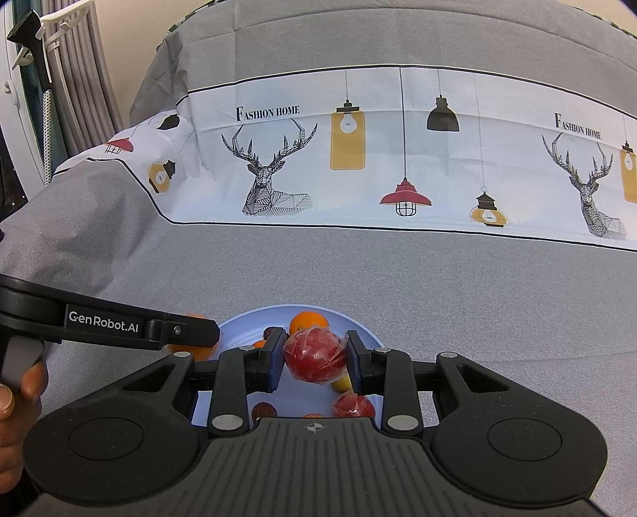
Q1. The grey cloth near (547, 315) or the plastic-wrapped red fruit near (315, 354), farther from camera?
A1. the grey cloth

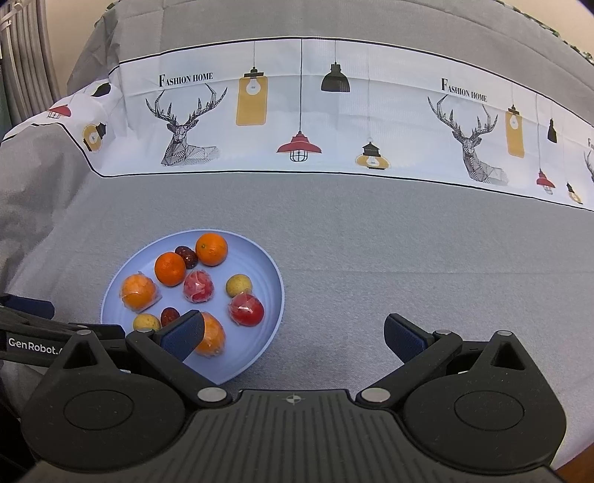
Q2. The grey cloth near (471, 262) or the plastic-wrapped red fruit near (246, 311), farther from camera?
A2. the grey cloth

